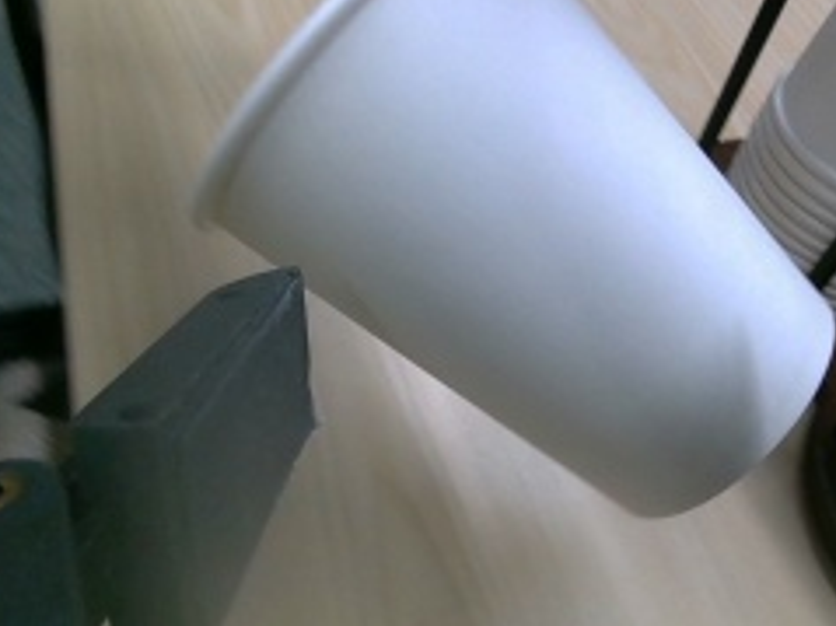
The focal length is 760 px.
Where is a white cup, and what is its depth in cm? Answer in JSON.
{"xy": [456, 166], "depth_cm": 10.4}
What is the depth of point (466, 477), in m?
0.209
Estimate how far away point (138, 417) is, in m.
0.065
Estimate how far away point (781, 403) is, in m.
0.122
